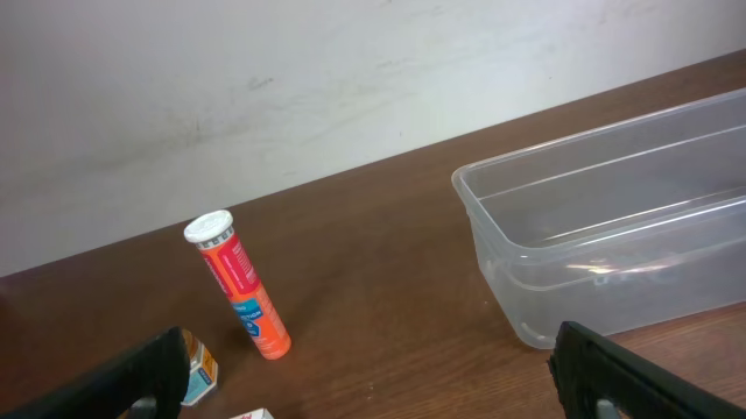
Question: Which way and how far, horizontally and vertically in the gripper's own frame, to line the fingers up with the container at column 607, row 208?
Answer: Right 0.218 m / down 0.080 m

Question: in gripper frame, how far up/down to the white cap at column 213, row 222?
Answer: Down 0.052 m

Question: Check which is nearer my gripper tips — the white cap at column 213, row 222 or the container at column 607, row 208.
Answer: The white cap

